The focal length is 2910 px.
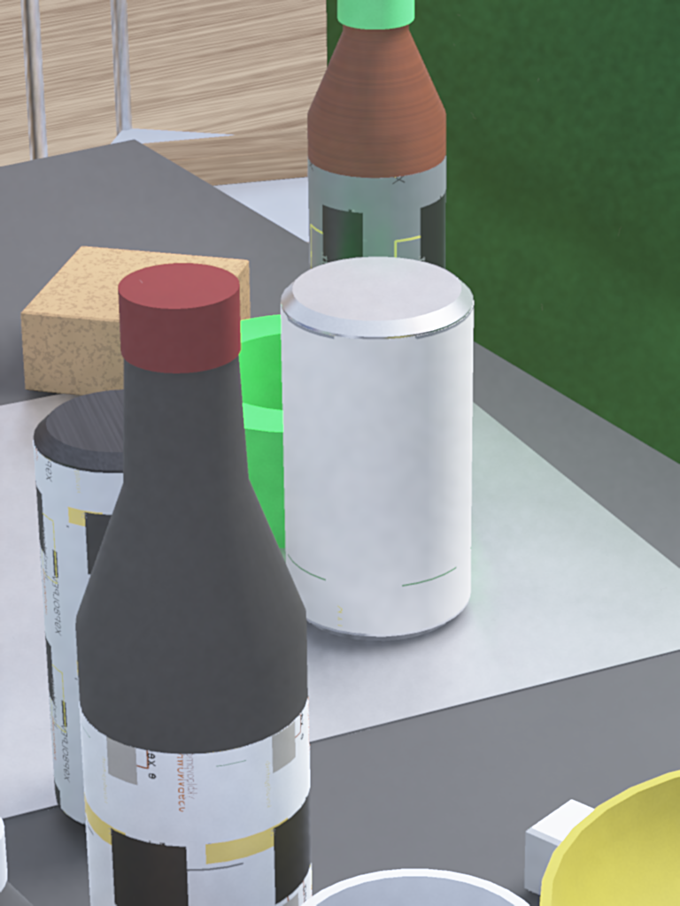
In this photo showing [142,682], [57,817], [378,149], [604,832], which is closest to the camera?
[142,682]

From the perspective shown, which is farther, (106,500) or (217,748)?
(106,500)

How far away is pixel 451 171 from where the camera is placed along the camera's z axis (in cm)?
148.6

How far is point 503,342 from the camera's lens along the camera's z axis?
1.481 m

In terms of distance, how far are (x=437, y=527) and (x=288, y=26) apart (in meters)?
3.142

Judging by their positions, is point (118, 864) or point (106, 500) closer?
point (118, 864)

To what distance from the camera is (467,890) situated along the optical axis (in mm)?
732

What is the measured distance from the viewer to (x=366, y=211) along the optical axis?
1155 mm

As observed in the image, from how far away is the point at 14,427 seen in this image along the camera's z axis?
118.7cm

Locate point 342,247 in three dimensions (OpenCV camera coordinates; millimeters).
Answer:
(1, -83, 1166)

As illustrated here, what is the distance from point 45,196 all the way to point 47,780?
1.793 feet

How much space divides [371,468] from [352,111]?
0.208 m

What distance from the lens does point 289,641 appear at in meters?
0.740

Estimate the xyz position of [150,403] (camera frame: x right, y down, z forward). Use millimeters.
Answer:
(-46, -12, 714)

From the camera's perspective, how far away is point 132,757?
0.742 m

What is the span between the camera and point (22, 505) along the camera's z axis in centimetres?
112.2

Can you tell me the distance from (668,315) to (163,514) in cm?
66.1
